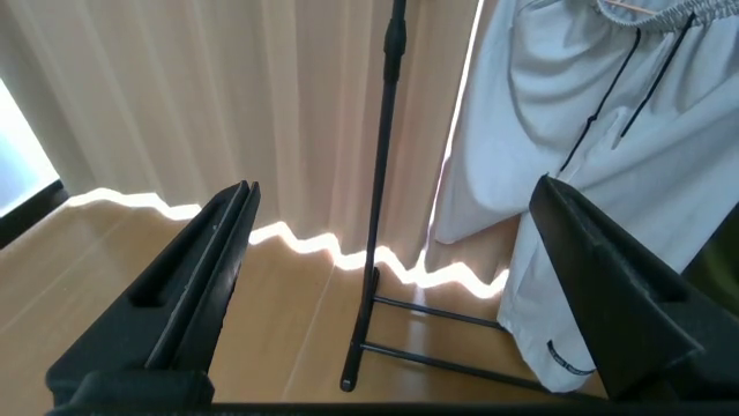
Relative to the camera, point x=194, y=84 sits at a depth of 0.97 metres.
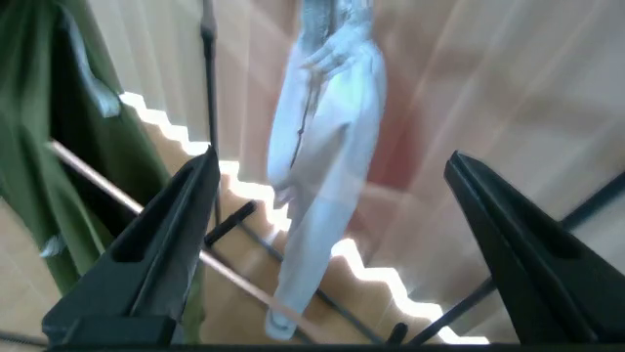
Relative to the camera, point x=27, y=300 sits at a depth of 0.99 metres.
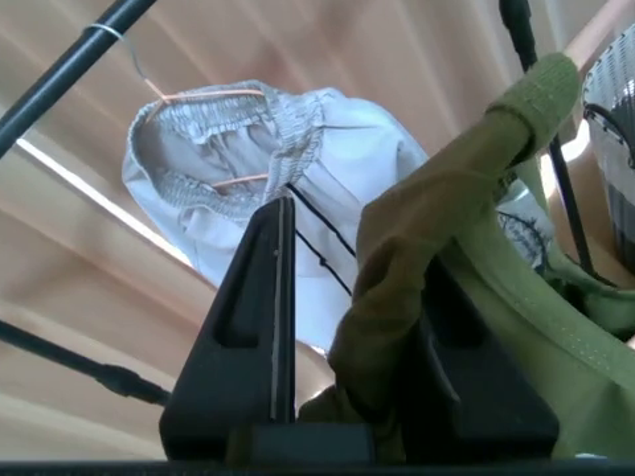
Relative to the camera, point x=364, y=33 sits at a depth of 0.70 metres.
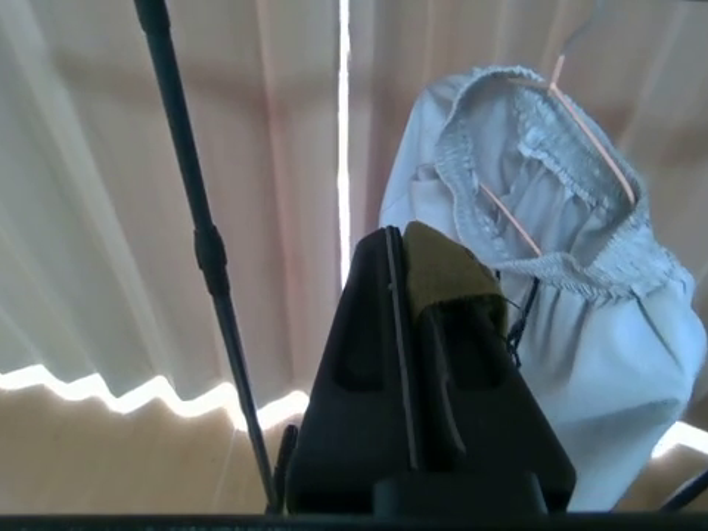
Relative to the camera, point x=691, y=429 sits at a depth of 1.05 metres.
